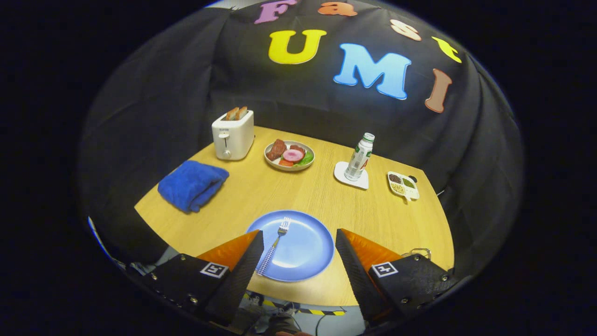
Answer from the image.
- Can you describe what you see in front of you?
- A wooden table is set with a blue plate and a fork, a blue cloth, a white toaster with bread in it, a plate of food, a bottle and a small divided dish. Behind it hangs a dark fabric backdrop with colorful letters, including a large 'UMI'. The two gripper fingers reach in from the bottom of the view.
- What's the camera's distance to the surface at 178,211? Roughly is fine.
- 298 millimetres.
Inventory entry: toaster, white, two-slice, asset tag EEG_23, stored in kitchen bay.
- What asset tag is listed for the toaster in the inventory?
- The toaster's asset tag is EEG_23.
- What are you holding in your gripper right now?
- Nothing.
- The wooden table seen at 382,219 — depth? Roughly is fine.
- 380 millimetres.
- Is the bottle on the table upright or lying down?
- Upright.
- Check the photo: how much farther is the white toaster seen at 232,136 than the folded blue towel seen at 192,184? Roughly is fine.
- 124 millimetres.
